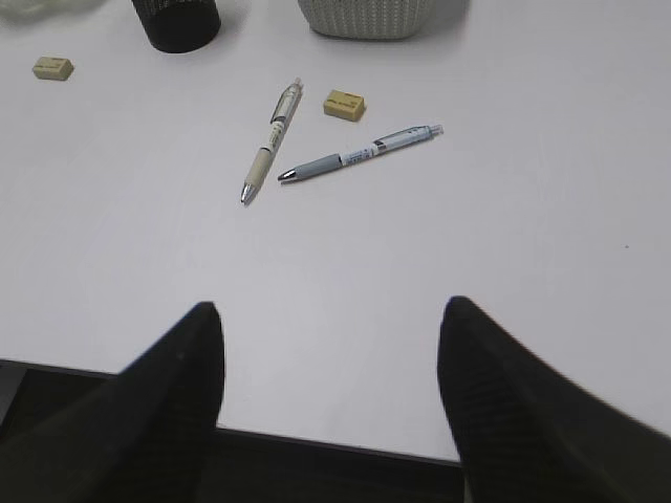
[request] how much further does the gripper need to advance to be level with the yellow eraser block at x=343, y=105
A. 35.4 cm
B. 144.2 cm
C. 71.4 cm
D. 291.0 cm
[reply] A
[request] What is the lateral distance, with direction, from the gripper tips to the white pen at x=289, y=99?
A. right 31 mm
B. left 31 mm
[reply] B
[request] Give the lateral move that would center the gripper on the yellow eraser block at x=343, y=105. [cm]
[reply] right 1.6 cm
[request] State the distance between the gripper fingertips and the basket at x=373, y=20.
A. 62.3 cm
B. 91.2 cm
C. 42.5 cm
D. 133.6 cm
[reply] C
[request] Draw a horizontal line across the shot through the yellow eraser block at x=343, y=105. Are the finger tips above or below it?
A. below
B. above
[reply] A
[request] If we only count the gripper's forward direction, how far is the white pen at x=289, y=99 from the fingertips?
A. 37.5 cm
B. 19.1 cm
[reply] A
